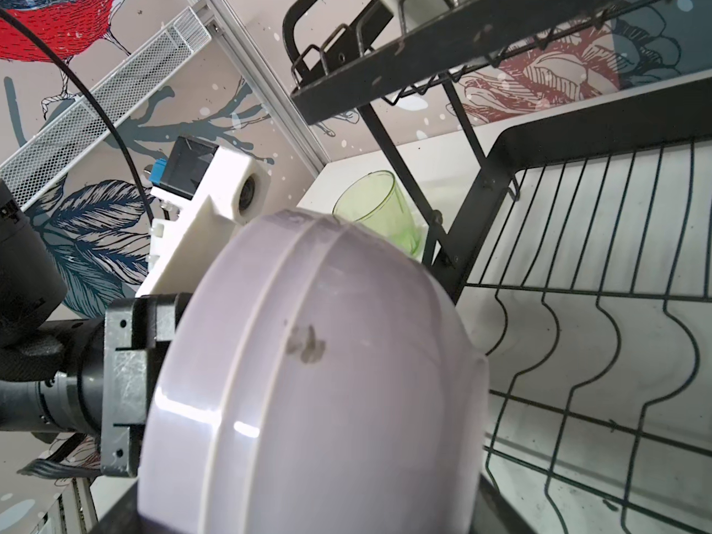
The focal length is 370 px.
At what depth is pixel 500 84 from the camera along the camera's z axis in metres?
0.557

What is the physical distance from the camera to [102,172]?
576 millimetres

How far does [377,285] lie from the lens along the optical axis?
0.082m

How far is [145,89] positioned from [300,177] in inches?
14.21

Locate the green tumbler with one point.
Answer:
(380,211)

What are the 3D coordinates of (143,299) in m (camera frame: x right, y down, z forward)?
(-0.088, 0.012, 0.143)

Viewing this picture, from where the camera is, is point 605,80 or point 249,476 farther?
point 605,80

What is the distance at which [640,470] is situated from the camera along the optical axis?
8.90 inches

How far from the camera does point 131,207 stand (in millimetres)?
610

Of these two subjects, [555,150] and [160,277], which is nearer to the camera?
[160,277]

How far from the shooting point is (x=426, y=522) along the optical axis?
0.244 feet

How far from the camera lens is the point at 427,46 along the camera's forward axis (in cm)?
14.1

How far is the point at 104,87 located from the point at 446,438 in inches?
26.44

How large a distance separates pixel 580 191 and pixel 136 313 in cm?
38.4

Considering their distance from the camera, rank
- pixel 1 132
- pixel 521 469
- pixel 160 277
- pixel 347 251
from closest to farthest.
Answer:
pixel 347 251 → pixel 160 277 → pixel 521 469 → pixel 1 132

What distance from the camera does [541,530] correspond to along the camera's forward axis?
0.757 feet

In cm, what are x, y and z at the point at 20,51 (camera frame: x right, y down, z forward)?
(-49.4, -29.8, 49.2)
